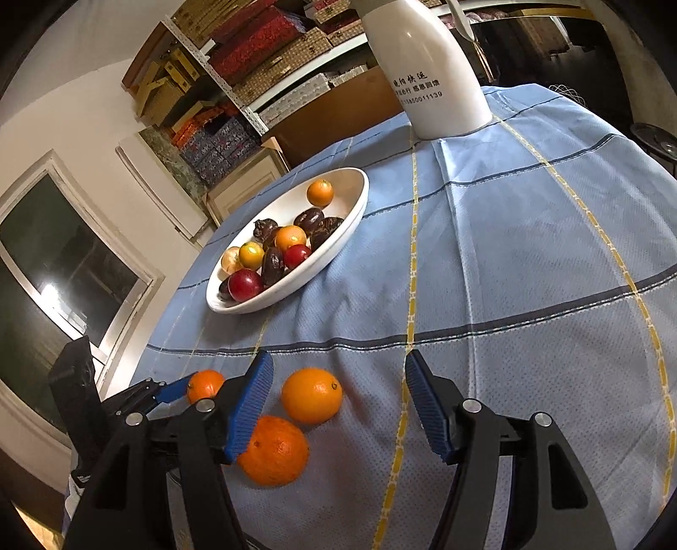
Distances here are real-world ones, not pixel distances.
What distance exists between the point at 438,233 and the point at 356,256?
0.268ft

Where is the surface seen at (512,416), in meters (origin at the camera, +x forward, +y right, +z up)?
(0.094, 0.082, -0.062)

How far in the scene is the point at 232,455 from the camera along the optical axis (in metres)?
0.062

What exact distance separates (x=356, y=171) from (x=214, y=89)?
161.1 centimetres

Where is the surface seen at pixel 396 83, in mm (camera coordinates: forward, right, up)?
(293, 82, 303)

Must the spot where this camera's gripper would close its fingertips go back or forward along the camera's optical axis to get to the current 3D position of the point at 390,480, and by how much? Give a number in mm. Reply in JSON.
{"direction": "back", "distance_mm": 23}

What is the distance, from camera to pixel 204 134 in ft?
3.999

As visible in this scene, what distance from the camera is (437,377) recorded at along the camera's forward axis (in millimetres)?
92

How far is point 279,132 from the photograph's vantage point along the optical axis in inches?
43.59

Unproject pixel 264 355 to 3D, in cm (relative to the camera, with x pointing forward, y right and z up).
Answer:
(11.3, -3.5, -3.1)

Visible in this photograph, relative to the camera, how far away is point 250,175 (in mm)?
1252

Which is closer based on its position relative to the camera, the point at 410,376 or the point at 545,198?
the point at 410,376

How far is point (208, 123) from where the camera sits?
48.67 inches

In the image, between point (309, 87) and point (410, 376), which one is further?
point (309, 87)

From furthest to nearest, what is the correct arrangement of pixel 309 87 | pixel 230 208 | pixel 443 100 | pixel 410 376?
pixel 230 208 > pixel 309 87 > pixel 443 100 > pixel 410 376

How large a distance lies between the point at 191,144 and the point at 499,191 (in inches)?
68.45

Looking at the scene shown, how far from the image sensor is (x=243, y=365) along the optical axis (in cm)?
23.7

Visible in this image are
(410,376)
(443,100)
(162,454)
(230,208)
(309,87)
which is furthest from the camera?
(230,208)

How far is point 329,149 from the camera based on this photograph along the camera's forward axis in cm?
60.3

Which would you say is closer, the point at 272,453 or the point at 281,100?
the point at 272,453

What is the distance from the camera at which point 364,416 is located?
0.140m

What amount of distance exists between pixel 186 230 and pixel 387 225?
1.518 meters

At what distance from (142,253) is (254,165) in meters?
0.792

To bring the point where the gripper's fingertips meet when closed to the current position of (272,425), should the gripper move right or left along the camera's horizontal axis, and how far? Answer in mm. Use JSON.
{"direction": "left", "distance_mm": 40}

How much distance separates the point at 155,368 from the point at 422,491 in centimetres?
47.3

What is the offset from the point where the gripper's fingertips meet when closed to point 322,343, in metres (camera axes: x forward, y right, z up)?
(0.071, -0.016, -0.007)

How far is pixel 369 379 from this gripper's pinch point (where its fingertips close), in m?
0.038
